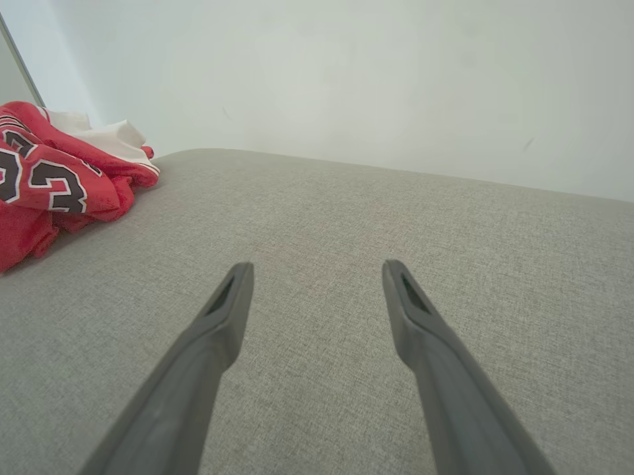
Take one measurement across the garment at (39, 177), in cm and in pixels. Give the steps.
Physical size ≈ 13.0 cm
Endpoints: (4, 105), (65, 229)
Apparent size = √((65 − 4)² + (229 − 105)²) = 138 px
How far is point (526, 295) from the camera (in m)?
0.184
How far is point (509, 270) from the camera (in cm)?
20.2
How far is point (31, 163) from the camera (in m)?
0.261
